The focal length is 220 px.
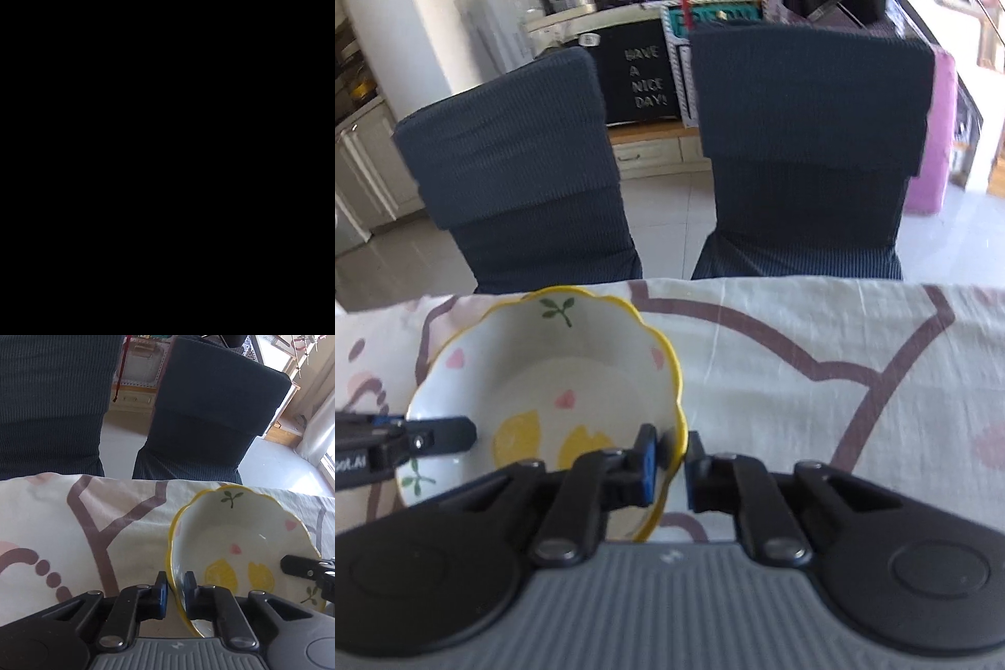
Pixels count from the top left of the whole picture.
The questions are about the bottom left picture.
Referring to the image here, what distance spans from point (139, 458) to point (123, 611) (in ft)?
2.37

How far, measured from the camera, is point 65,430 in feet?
1.80

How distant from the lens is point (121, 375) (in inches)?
54.69

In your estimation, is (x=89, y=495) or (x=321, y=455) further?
(x=321, y=455)

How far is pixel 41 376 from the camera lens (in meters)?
0.40

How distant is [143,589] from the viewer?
9.9 cm

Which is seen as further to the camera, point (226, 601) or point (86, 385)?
point (86, 385)

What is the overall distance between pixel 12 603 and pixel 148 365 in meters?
1.65

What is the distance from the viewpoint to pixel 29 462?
58.0 centimetres

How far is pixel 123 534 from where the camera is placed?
0.19 metres

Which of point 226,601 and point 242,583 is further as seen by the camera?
point 242,583

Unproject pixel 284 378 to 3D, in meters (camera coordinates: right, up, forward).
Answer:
(0.348, 0.391, 0.541)

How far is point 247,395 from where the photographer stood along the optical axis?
0.60 m

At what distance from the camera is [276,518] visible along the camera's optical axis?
197 mm

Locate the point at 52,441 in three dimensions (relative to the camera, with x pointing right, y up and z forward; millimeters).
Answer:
(-326, 178, 563)

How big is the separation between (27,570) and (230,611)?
151 mm

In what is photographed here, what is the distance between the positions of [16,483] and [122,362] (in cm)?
148.8
